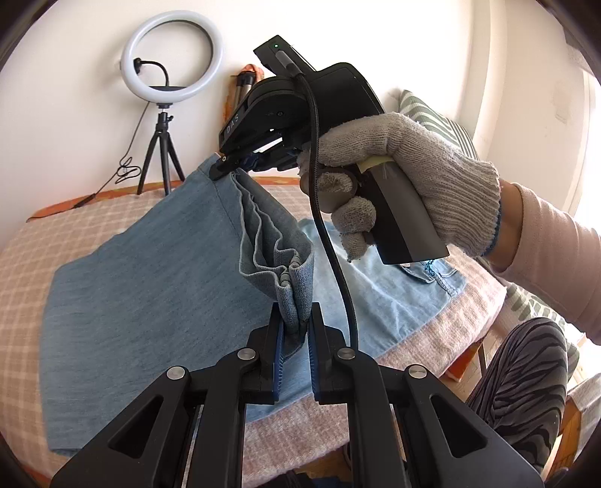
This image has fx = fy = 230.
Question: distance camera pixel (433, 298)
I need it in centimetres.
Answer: About 31.7 centimetres.

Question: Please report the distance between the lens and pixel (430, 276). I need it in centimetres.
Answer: Depth: 35.6 centimetres.

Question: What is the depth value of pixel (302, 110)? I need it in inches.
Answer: It's 4.7 inches away.

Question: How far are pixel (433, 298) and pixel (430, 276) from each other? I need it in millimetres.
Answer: 53 millimetres

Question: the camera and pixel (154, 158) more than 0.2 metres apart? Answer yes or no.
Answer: Yes.

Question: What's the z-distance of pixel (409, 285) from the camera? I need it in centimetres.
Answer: 33.6 centimetres or so.

